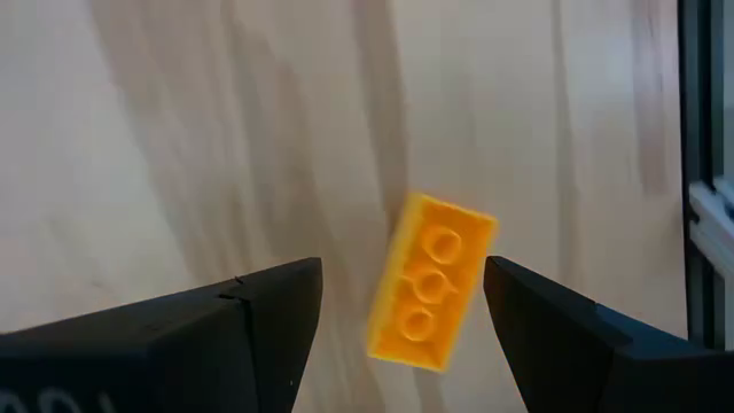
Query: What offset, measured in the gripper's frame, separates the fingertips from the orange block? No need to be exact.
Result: right: 0 inches, down: 1 inch and forward: 1 inch
